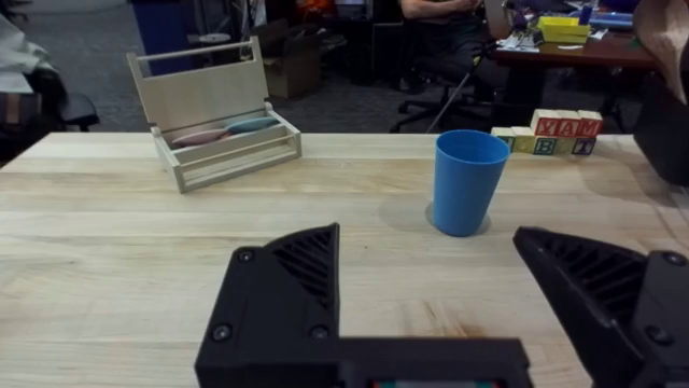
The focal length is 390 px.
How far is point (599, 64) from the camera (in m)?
1.849
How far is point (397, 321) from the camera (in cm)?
35.7
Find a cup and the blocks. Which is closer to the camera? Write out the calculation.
Cup: pixel (468, 181), depth ≈ 39.6 cm
Blocks: pixel (553, 129), depth ≈ 58.7 cm
Compare the depths: 39.6 < 58.7
Closer to the camera: cup
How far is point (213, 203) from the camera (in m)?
0.508
